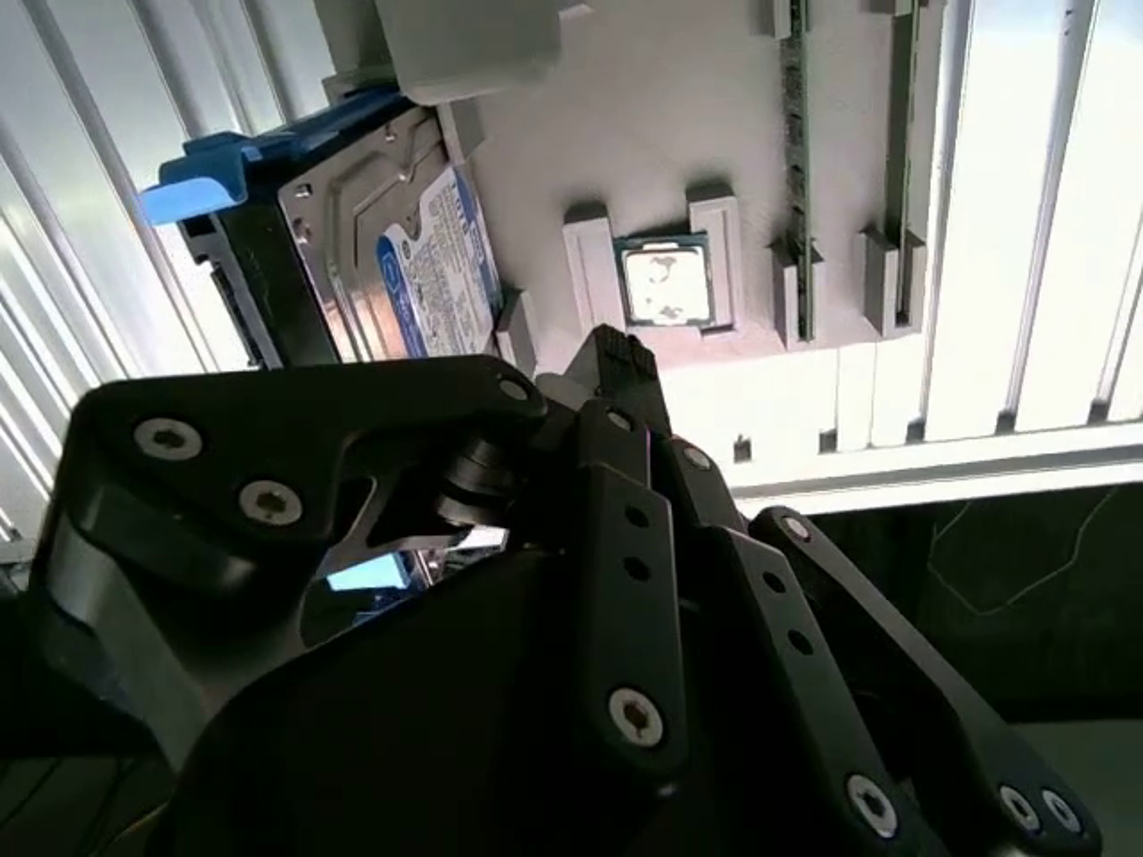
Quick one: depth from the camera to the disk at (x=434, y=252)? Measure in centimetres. 20.7 cm
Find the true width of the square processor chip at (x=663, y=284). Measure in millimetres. 35 mm
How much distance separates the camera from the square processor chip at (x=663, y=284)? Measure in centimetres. 27.9 cm
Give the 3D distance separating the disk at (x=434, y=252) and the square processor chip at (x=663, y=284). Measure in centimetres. 10.5 cm
